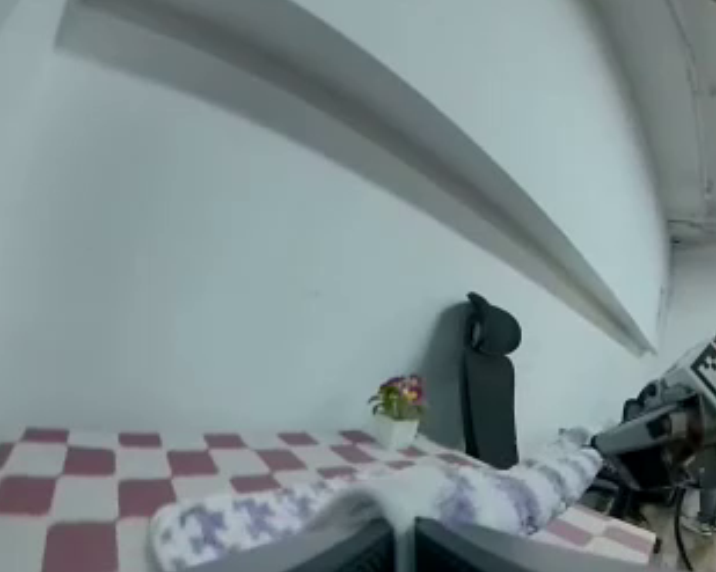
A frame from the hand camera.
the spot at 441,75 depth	73.2 cm
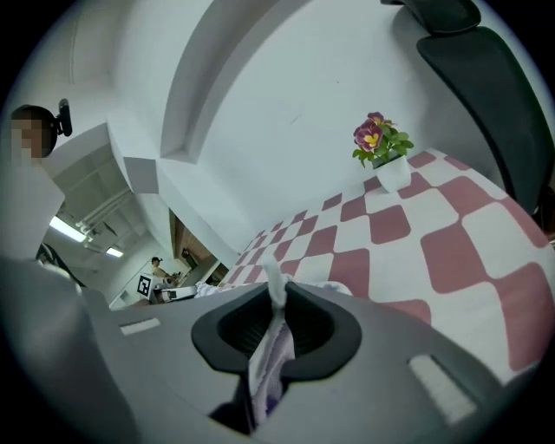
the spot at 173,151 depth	60.3 cm
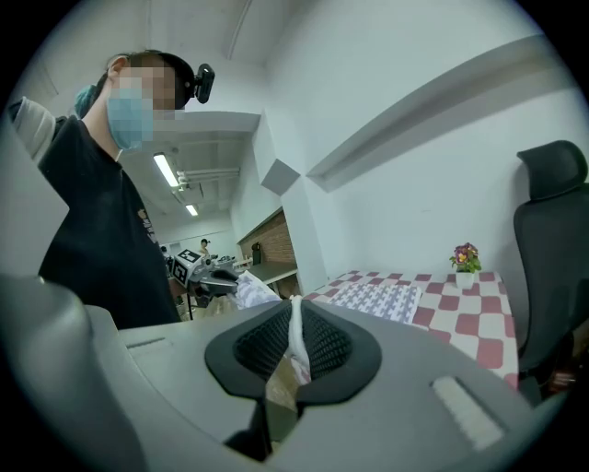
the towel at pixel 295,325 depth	9.6 cm
